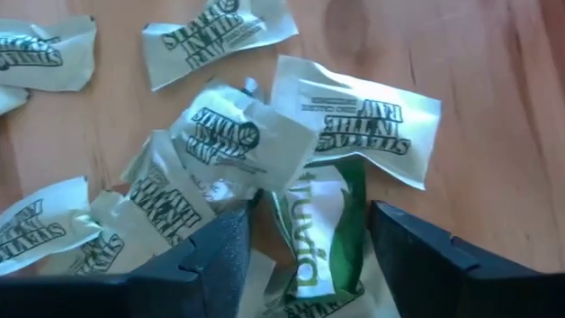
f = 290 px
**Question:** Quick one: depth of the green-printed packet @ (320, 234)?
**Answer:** 10.1 cm.

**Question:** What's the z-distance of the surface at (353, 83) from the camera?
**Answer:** 9.8 cm.

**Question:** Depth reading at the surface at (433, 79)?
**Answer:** 10.4 cm.

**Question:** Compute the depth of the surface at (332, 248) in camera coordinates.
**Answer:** 10.1 cm.

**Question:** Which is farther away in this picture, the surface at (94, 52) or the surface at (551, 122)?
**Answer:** The surface at (94, 52).

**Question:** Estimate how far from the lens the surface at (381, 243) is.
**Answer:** 9.3 cm.

